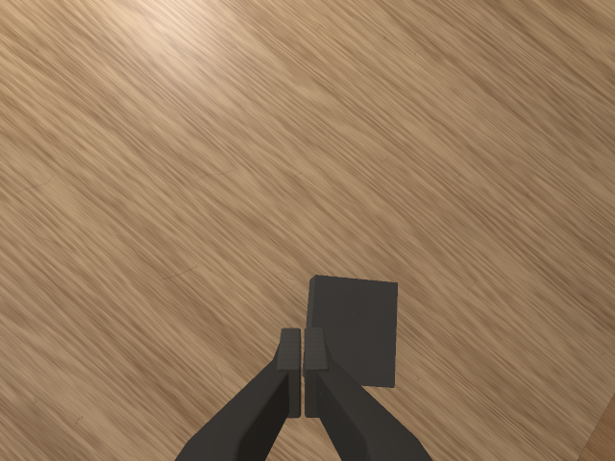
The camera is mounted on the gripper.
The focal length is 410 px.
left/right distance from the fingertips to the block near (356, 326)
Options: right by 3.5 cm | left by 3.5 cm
right by 3.5 cm

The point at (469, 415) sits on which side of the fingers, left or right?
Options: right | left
right

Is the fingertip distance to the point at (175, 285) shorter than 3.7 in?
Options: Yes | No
No

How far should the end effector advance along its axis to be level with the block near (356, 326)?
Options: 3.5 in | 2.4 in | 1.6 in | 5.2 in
5.2 in

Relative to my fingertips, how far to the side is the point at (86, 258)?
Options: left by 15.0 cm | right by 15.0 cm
left by 15.0 cm

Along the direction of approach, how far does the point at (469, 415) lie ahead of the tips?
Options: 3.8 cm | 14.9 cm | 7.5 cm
14.9 cm

